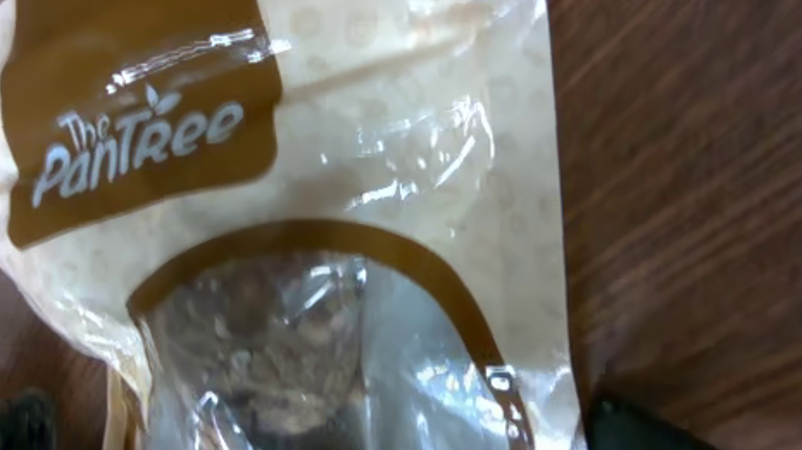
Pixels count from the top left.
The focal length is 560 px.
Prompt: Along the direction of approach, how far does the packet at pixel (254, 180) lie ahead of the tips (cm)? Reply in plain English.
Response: The gripper's remaining advance to be level with the packet at pixel (254, 180) is 2.4 cm.

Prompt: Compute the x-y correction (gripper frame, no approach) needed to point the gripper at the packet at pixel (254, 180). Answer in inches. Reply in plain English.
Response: To center the packet at pixel (254, 180) on the tool axis, the gripper moves 0.5 in left and 1.3 in up.

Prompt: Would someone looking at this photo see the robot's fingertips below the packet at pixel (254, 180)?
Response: Yes.

